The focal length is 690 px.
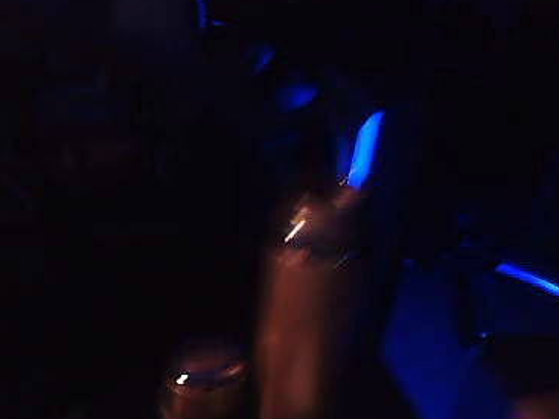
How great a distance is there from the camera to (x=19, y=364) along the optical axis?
1.845ft

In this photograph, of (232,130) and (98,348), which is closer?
(98,348)

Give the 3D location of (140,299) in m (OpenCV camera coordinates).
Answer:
(-0.134, 0.087, 0.665)

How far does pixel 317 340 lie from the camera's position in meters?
0.48

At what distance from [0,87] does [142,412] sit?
39.3 centimetres

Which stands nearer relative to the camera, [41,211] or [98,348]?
[98,348]

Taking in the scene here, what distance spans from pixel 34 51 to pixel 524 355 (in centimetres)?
57.6

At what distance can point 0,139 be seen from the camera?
2.467 feet

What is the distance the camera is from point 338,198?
0.45m

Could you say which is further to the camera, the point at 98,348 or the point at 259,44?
the point at 259,44

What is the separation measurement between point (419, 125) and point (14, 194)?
44.6 cm

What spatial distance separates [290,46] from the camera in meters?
0.78

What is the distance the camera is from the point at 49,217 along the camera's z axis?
0.76 meters

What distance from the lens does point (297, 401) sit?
1.692 feet

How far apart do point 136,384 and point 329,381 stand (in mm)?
169

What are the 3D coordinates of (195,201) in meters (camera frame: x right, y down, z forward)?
(-0.099, -0.009, 0.819)

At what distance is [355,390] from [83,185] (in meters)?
0.39

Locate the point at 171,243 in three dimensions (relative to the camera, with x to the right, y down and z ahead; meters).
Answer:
(-0.118, 0.037, 0.754)

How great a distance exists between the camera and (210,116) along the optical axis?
77.9cm

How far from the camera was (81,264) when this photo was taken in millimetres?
702

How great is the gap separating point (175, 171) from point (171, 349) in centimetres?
32.0
